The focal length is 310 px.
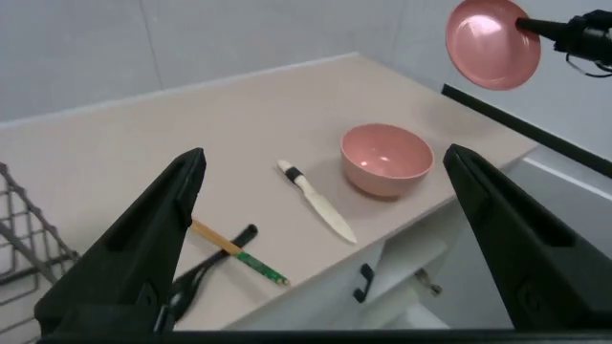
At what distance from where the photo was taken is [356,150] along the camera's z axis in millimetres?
535

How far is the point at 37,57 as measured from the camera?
58.7 centimetres

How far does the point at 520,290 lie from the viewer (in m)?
0.084

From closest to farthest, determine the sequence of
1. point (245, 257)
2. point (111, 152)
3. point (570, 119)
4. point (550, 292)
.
1. point (550, 292)
2. point (245, 257)
3. point (111, 152)
4. point (570, 119)

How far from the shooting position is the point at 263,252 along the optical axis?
0.404 meters

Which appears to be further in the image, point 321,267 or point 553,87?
point 553,87

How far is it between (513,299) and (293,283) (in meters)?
0.305

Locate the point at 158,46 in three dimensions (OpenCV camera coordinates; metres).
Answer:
(-0.323, -0.288, 0.694)

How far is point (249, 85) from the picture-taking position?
0.824 metres

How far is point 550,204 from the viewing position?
2.128ft

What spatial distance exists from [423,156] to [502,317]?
25.07 inches

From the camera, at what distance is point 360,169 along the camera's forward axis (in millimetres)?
459

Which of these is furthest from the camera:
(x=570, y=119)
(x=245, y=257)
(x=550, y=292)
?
(x=570, y=119)

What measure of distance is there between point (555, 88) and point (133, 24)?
1.071m

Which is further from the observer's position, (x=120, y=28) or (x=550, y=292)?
(x=120, y=28)

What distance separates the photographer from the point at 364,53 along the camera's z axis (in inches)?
41.98

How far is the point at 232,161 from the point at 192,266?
223 mm

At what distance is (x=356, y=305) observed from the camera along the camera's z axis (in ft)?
1.936

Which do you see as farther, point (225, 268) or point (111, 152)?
point (111, 152)

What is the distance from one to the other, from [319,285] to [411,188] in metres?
0.200

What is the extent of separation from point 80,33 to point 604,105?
123.2cm

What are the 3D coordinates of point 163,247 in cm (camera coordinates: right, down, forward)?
(-4.0, 2.0, 9.0)

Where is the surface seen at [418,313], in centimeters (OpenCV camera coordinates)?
(41.7, 50.3, 113.0)
